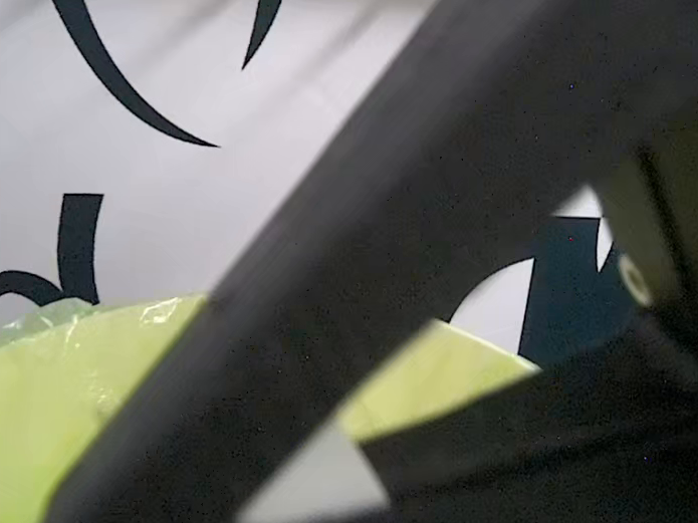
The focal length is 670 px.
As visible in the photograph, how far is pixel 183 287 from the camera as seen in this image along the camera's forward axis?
44.6 centimetres

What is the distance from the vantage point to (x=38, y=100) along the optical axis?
396 millimetres

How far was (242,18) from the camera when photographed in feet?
1.245

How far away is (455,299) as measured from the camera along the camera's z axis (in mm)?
40

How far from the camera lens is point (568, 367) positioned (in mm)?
68

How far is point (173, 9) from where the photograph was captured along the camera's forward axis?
0.377 m

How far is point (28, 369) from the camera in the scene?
0.272 m

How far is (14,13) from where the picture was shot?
37.6 cm

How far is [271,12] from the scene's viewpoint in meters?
0.378
